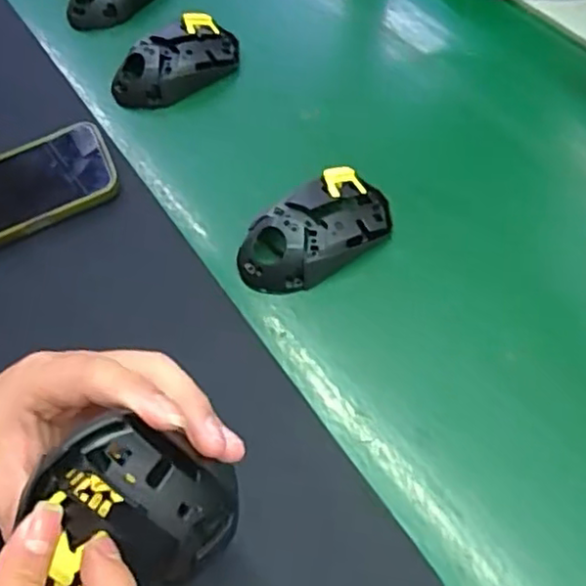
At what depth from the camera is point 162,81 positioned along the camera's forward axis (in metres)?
0.545

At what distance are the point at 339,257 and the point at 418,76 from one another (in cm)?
24.4

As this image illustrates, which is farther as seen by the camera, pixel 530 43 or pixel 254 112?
pixel 254 112

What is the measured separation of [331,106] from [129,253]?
266 millimetres

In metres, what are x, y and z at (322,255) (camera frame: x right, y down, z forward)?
(0.020, -0.027, 0.456)

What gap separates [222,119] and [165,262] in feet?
0.911

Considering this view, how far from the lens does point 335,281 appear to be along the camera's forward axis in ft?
2.042

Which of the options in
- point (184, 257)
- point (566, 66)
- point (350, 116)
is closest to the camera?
point (184, 257)

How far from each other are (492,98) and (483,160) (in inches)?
2.17

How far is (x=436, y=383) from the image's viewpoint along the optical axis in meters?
0.568

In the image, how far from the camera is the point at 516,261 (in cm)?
55.4

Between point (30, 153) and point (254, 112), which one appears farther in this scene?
point (254, 112)

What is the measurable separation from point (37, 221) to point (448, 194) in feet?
1.140

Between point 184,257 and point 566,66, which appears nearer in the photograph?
point 184,257

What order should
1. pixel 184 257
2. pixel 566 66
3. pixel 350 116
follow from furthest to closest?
pixel 350 116
pixel 566 66
pixel 184 257

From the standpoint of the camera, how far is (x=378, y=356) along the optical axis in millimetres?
594

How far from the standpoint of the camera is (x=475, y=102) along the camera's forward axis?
57.9cm

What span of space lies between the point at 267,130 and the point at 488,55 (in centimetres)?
22.7

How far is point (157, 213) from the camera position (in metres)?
0.494

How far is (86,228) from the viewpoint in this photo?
0.495m

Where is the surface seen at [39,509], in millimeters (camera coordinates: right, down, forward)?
(-89, 75, 230)

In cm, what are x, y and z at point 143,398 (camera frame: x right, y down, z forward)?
(-5.6, 3.9, 24.3)

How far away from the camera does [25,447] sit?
10.88 inches
